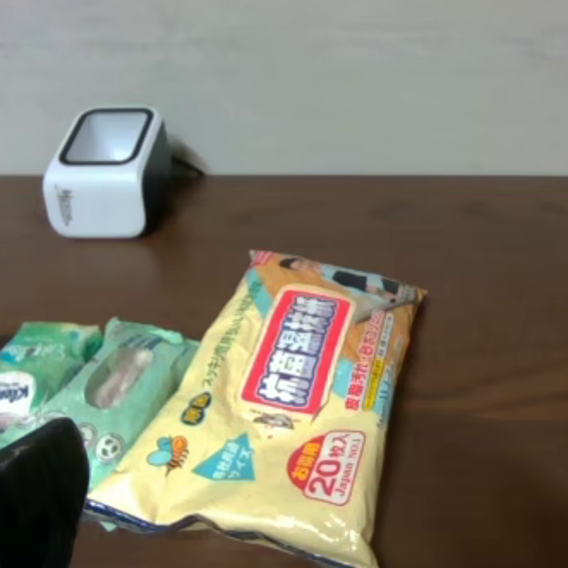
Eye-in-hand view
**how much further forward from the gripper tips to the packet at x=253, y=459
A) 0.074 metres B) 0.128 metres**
B) 0.128 metres

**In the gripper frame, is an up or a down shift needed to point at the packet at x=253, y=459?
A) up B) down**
B) down

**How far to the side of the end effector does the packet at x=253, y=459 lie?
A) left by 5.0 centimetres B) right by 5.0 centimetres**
A) left by 5.0 centimetres

